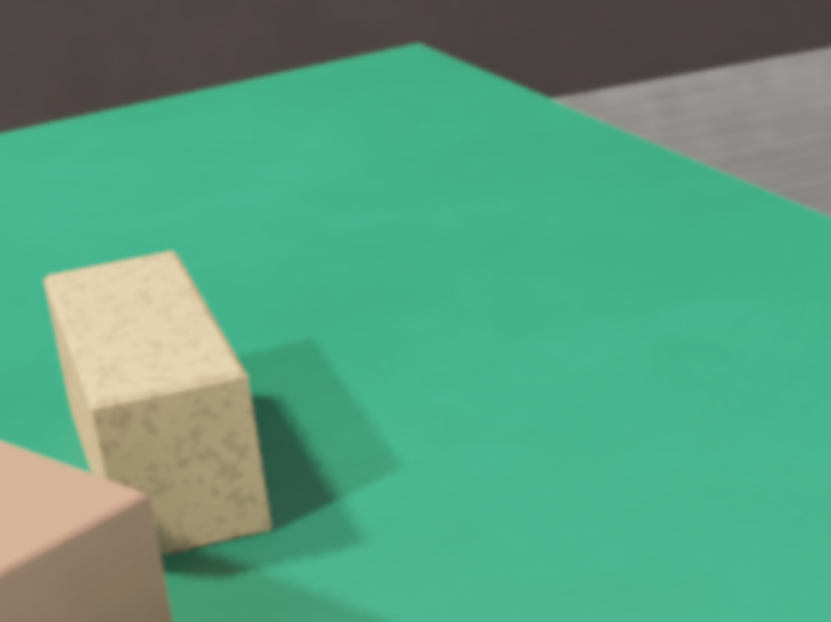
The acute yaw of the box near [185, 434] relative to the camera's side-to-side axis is 73 deg.
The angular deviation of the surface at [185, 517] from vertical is 0 deg.
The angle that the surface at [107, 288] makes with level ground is 0 deg.
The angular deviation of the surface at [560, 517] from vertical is 90 deg.
